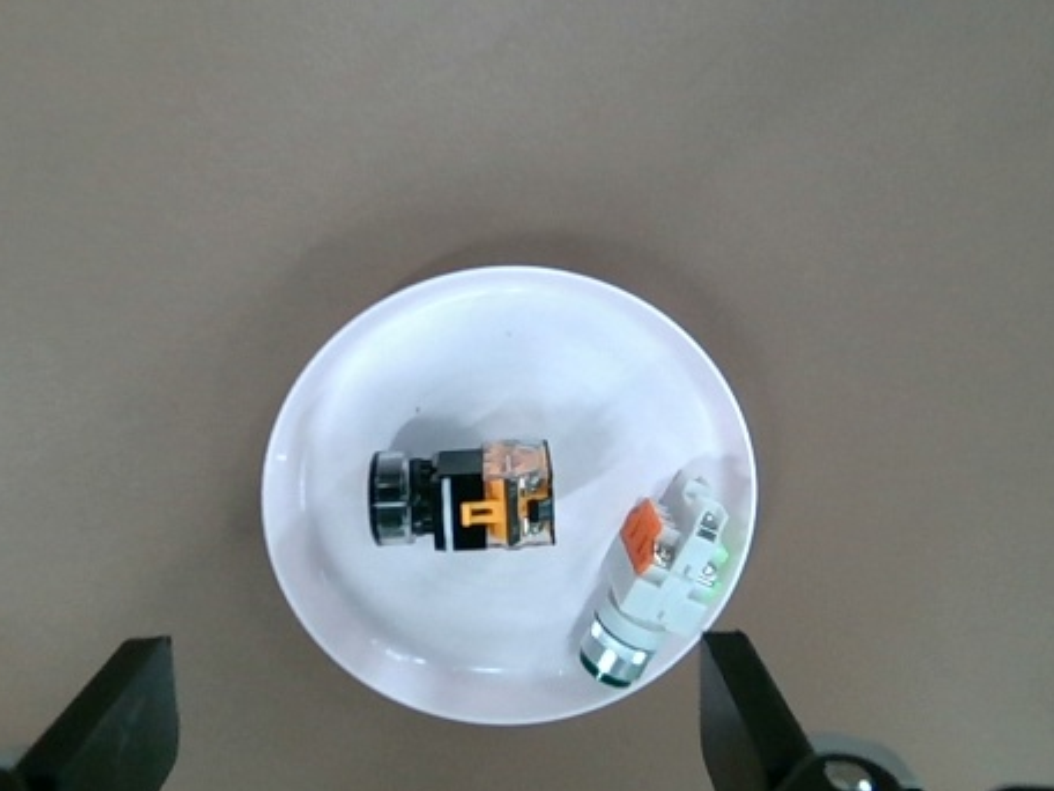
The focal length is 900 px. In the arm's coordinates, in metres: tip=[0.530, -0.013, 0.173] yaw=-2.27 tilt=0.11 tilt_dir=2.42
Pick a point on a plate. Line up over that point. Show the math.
Plate: at (468, 357)
Going straight down, the gripper lands at: (462, 378)
Gap right in the picture ≈ 0.002 m
Gap up in the picture ≈ 0.008 m
Picture right, in the arm's axes = (cos(yaw), sin(yaw)) = (cos(-2.27), sin(-2.27)) = (-0.644, -0.765)
Picture up, in the arm's axes = (-sin(yaw), cos(yaw)) = (0.765, -0.644)
Move = gap right × picture right + gap up × picture up = 0.002 × (-0.644, -0.765) + 0.008 × (0.765, -0.644) = (0.005, -0.007) m
Target = tip + move = (0.530, -0.013) + (0.005, -0.007) = (0.535, -0.020) m
Distance to move = √(0.005² + (-0.007)²) = 0.009 m
Lined up before moving (within 0.02 m)? 0.009 < 0.02, so yes
